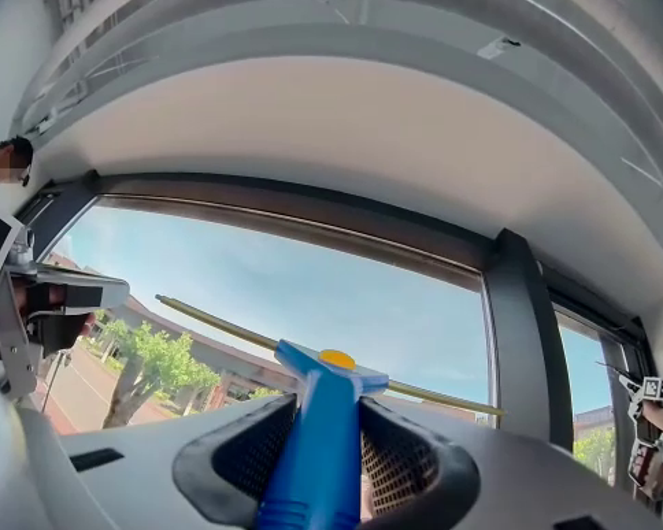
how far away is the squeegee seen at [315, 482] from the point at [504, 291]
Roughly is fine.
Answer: 51 cm.
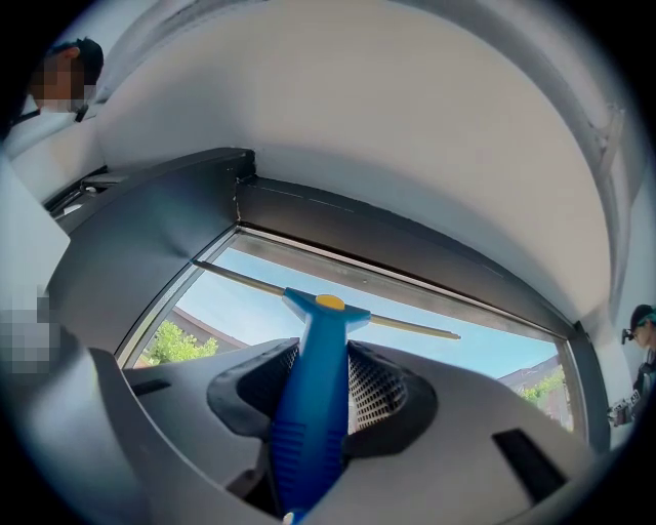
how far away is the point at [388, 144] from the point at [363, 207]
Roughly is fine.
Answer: 9 cm.
